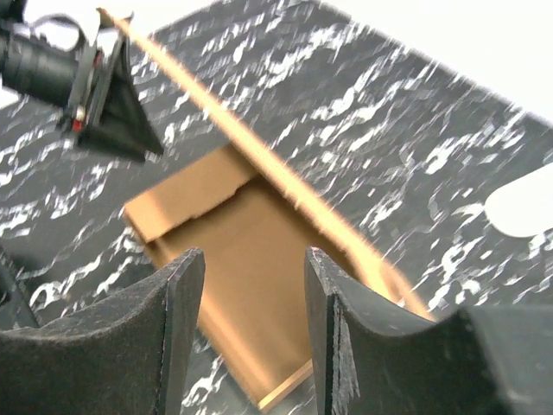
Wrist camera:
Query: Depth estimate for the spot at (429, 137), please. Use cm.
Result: 55.1 centimetres.
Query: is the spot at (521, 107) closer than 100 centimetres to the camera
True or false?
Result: True.
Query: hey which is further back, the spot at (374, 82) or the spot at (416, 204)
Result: The spot at (374, 82).
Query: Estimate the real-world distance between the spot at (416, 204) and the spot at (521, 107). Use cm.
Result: 26.2 centimetres.
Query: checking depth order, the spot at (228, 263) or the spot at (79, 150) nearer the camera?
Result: The spot at (228, 263).
